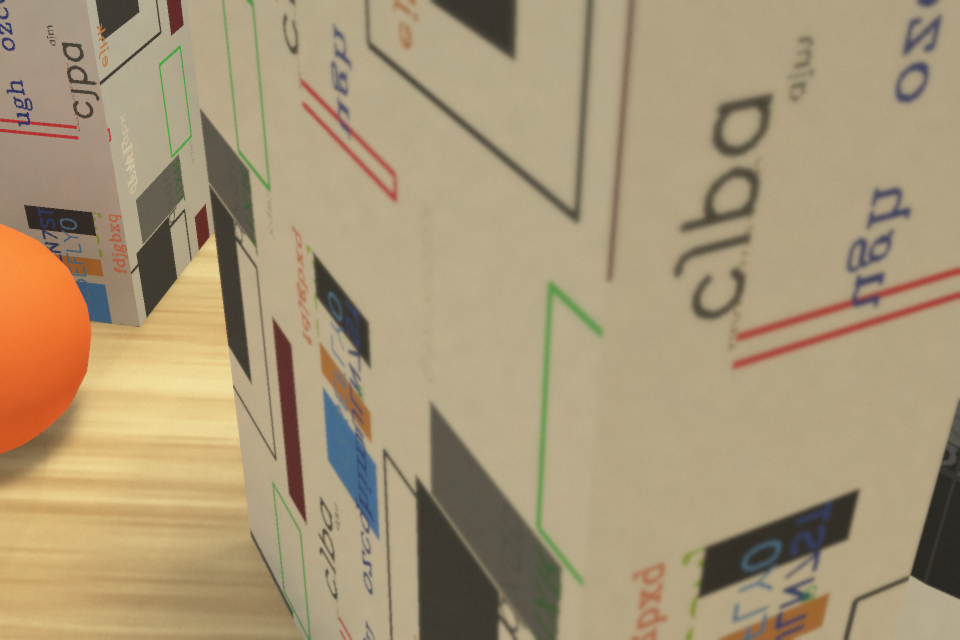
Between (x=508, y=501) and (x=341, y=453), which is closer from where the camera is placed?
(x=508, y=501)

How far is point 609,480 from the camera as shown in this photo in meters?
0.144

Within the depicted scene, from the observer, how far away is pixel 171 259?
1.480 ft

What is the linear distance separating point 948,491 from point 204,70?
0.181 meters

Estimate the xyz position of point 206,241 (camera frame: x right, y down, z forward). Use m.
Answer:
(-0.107, -0.031, 0.484)

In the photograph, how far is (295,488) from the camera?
28.0cm

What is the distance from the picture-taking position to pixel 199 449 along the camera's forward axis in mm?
376

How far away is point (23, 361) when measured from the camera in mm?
342

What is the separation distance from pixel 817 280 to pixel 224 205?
165mm

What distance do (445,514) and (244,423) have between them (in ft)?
0.441

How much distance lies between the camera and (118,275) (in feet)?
1.381

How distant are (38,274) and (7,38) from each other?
3.19 inches

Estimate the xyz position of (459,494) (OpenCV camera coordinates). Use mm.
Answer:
(-3, 26, 183)

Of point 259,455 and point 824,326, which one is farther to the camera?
point 259,455

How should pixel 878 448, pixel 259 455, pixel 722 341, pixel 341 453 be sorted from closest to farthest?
1. pixel 722 341
2. pixel 878 448
3. pixel 341 453
4. pixel 259 455

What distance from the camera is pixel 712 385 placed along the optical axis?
5.65 inches

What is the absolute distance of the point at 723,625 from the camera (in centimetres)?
17.0

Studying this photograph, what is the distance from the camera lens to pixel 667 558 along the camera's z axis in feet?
0.513

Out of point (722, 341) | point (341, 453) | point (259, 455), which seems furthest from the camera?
point (259, 455)

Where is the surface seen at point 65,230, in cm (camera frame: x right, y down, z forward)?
(-13.9, -3.0, 41.5)

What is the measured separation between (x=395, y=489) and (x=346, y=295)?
1.34 inches

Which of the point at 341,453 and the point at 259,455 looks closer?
the point at 341,453

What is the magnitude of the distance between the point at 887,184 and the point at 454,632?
103mm
